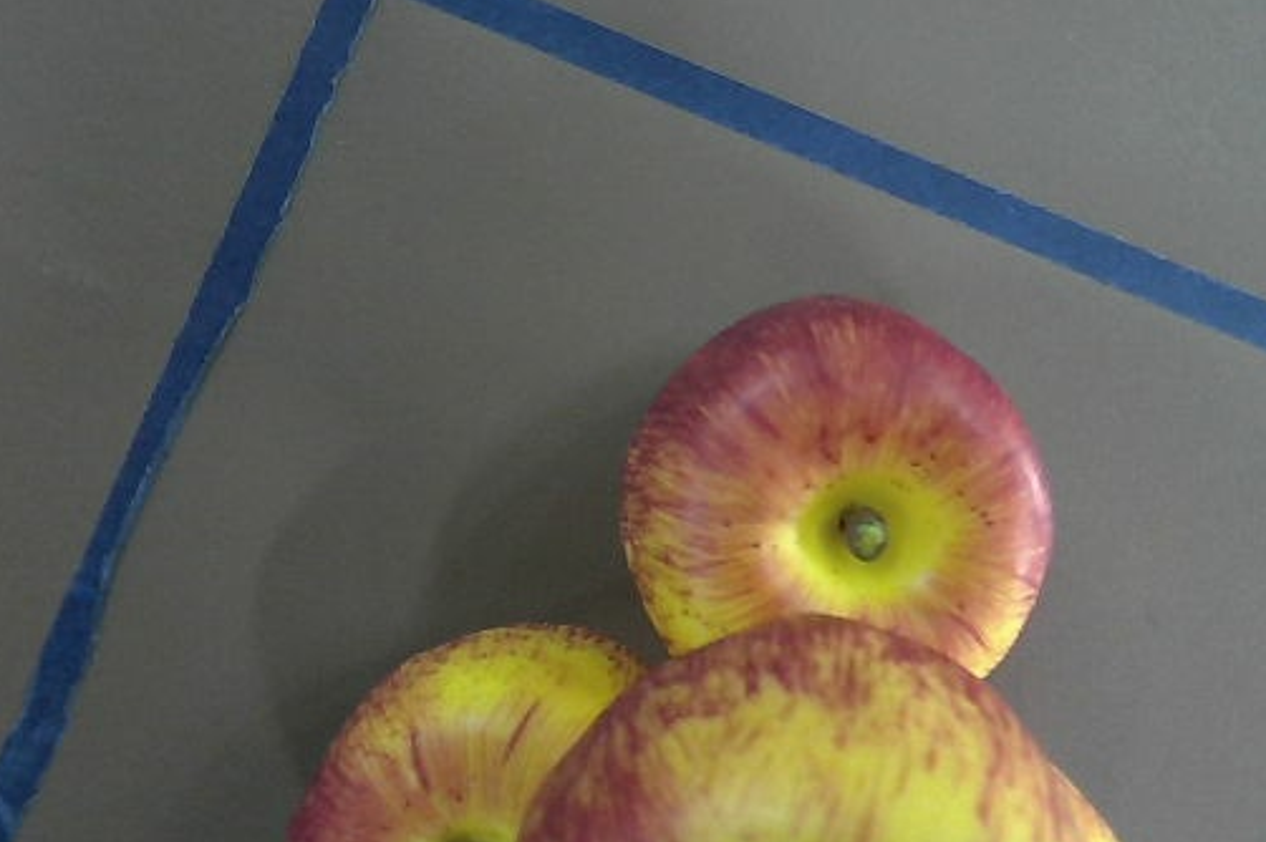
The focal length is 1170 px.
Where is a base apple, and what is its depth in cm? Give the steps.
Pixel: (841, 485)
Endpoints: (625, 465), (1048, 496)
Apparent span = √((1048 - 625)² + (496 - 465)²) = 424 px
Physical span ≈ 7.5 cm
Depth = focal length · physical span / apparent span = 1170 · 7.5 / 424 = 20.7 cm
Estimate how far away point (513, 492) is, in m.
0.234
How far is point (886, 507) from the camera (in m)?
0.200
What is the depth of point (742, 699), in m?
0.139
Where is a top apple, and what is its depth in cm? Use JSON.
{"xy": [810, 752], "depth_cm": 13.2}
